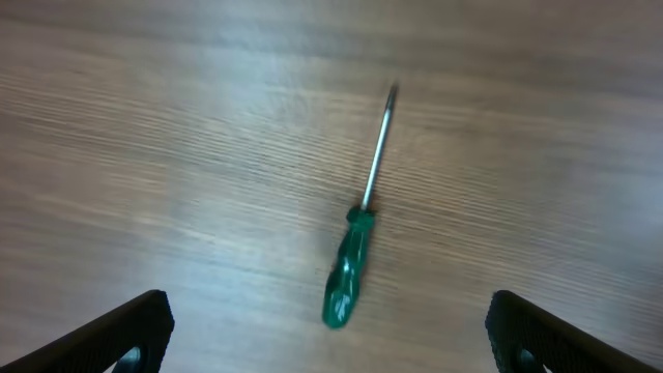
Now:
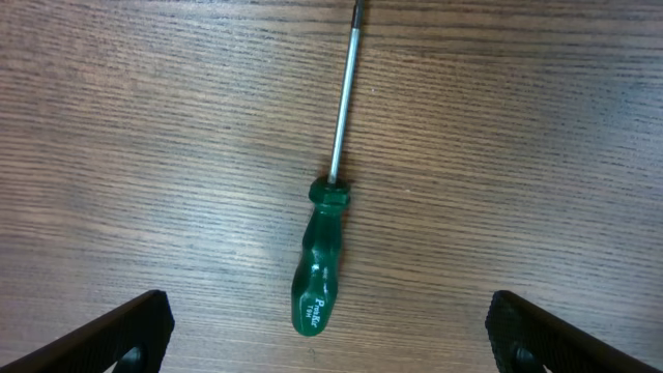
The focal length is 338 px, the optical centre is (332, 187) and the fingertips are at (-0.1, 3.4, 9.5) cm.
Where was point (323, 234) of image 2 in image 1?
[354, 246]
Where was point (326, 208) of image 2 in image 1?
[358, 227]
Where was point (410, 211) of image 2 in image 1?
[416, 237]
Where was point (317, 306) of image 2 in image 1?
[344, 302]
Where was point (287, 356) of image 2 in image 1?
[311, 351]
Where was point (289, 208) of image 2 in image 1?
[329, 228]
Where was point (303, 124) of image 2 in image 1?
[346, 168]
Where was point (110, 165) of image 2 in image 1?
[206, 186]
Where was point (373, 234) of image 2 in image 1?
[388, 253]
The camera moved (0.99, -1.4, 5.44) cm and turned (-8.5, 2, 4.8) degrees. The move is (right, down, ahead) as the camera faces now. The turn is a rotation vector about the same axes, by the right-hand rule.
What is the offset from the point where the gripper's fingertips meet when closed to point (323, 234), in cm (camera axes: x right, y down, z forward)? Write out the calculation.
Same point in image 1: (354, 246)
Lens distortion: small
Without the rotation = (354, 246) rotated by (8.5, -2, -4.8) degrees = (345, 194)
Parallax in y = 194 - 234 = -40 px
Pixels from centre = 194 - 187 = 7 px
Depth = (focal length × move down - pixels from centre × move ahead) / parallax = (338 × (-1.4) - 7 × 5.44) / (-40) = (-473.2 - 38.08) / (-40) = -511.28 / (-40) = 12.8 cm
Right of the camera = (x - centre x) × depth / focal length = (323 - 332) × 12.8 / 338 = -0.3 cm
Down from the camera = (y - centre y) × depth / focal length = (234 - 187) × 12.8 / 338 = 1.8 cm
From the fingertips = (right, down, depth) - fingertips = (-0.3, 1.8, 12.8) - (-0.1, 3.4, 9.5) = (-0.2, -1.6, 3.3) cm
Between the fingers? no
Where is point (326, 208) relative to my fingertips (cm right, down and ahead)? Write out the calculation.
Same point in image 1: (358, 227)
Lens distortion: small
Without the rotation = (358, 227) rotated by (8.5, -2, -4.8) degrees = (347, 175)
Parallax in y = 175 - 208 = -33 px
Pixels from centre = 175 - 187 = -12 px
Depth = (focal length × move down - pixels from centre × move ahead) / parallax = (338 × (-1.4) - (-12) × 5.44) / (-33) = (-473.2 - (-65.28)) / (-33) = -407.92 / (-33) = 12.4 cm
Right of the camera = (x - centre x) × depth / focal length = (326 - 332) × 12.4 / 338 = -0.2 cm
Down from the camera = (y - centre y) × depth / focal length = (208 - 187) × 12.4 / 338 = 0.8 cm
From the fingertips = (right, down, depth) - fingertips = (-0.2, 0.8, 12.4) - (-0.1, 3.4, 9.5) = (-0.1, -2.6, 2.9) cm
Between the fingers? no
